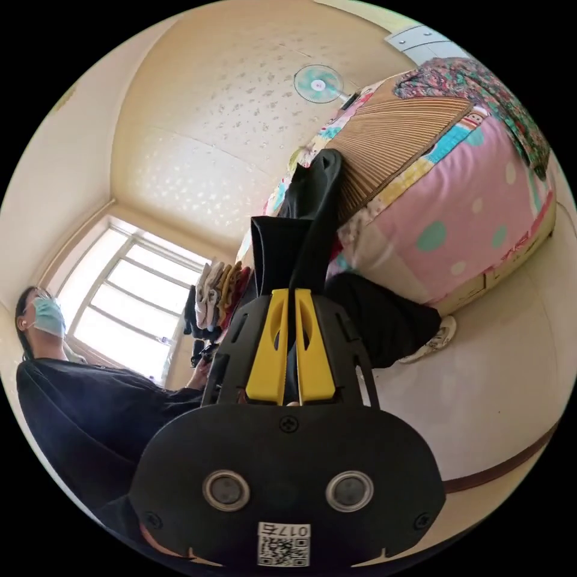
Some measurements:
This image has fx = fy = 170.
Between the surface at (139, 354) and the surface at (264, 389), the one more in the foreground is the surface at (264, 389).
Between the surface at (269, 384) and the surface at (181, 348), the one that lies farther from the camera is the surface at (181, 348).
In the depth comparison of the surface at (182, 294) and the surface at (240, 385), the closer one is the surface at (240, 385).
